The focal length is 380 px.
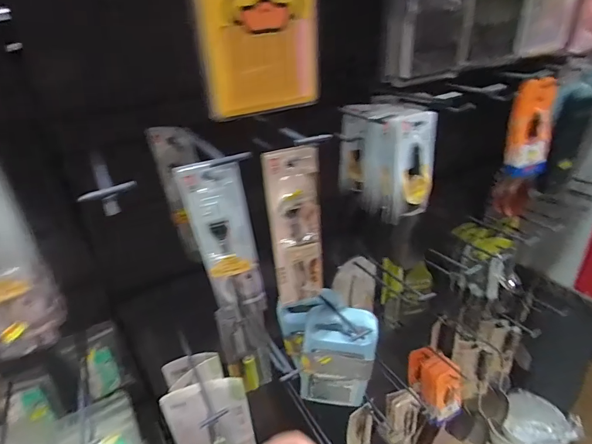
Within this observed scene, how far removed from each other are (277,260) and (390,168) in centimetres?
20.3

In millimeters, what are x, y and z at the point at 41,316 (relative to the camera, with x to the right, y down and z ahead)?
(-263, 98, 397)

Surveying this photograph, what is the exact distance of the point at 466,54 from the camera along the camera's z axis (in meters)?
0.524

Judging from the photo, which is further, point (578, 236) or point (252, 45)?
point (578, 236)

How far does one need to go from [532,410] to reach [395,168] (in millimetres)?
1226

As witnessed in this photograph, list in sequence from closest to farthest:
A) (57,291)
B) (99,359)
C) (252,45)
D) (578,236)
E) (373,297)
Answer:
(252,45), (57,291), (99,359), (373,297), (578,236)

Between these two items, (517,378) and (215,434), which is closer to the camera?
(215,434)

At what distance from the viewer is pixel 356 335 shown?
0.624 m

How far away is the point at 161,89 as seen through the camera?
62.8 centimetres

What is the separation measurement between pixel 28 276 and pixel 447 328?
0.962 meters

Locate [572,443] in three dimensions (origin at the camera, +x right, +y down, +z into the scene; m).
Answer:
(0.852, 0.683, 1.181)

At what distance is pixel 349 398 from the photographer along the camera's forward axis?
76.6 cm

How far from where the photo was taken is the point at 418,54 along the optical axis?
49.2 cm

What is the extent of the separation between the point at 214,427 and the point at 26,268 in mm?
386

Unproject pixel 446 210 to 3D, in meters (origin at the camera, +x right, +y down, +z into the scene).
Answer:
(0.329, -0.025, 0.837)

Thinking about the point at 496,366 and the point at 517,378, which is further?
the point at 517,378

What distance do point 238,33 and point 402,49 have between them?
220mm

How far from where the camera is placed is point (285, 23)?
1.261 ft

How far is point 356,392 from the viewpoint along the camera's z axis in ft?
2.438

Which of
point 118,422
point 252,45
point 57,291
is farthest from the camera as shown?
point 118,422

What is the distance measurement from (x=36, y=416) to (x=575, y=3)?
105.2 cm

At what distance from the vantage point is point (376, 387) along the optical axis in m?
0.931

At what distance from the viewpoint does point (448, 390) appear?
0.926 m
